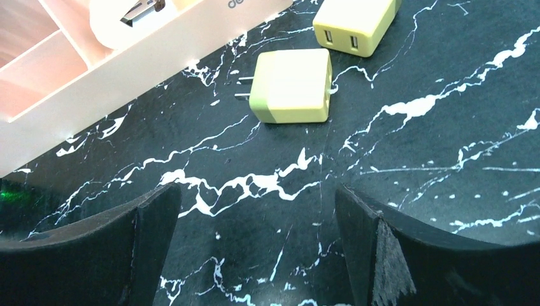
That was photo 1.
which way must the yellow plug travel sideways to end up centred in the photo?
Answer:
left
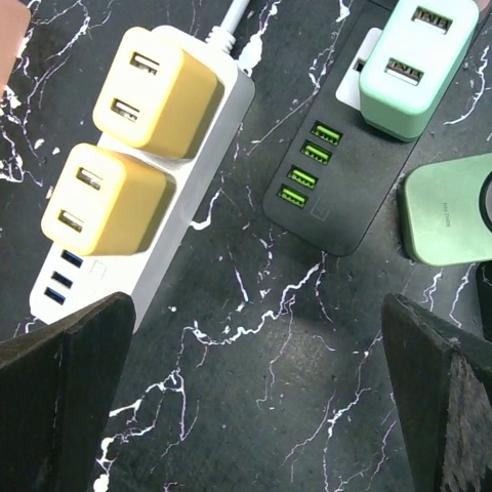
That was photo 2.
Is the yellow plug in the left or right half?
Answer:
left
